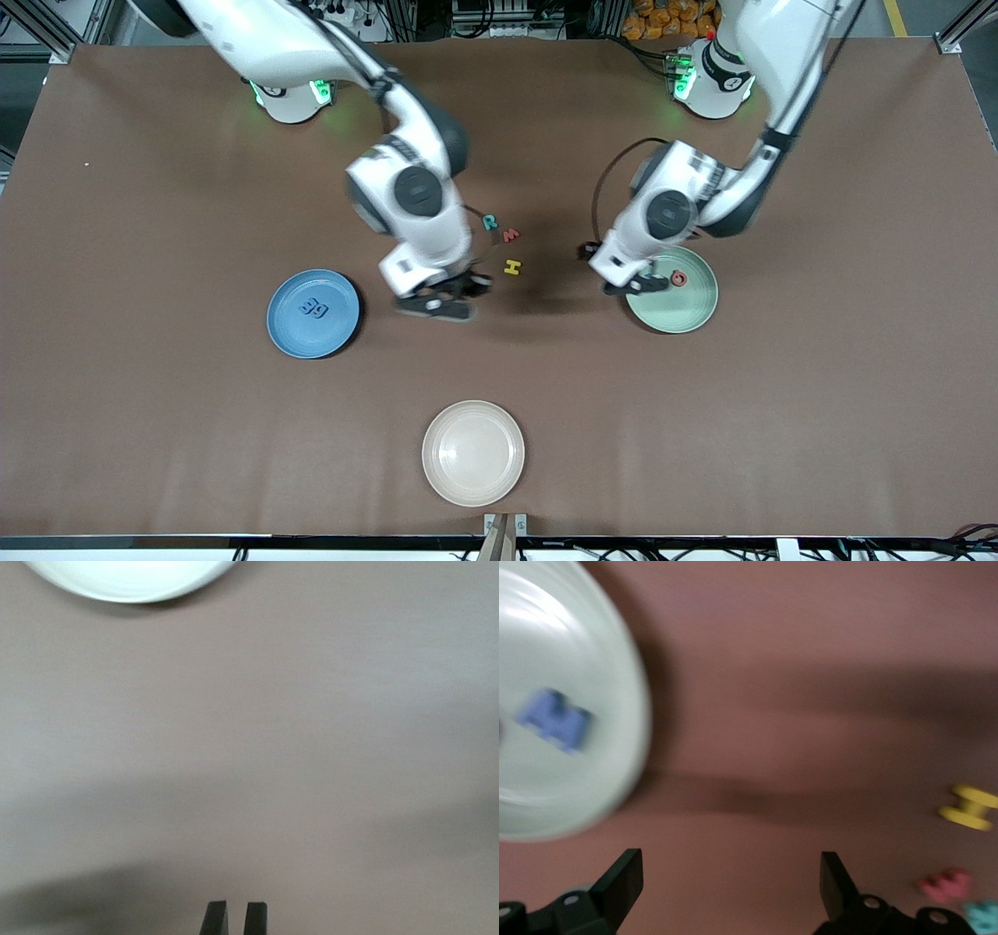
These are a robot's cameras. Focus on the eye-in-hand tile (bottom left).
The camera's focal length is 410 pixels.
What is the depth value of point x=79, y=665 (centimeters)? 31.9 centimeters
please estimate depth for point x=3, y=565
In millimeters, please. 319 millimeters
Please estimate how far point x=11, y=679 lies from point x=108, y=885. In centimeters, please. 17.8 centimeters
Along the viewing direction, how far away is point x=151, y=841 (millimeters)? 323 millimeters
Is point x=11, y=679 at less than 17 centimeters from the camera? no
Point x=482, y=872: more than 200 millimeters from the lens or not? yes
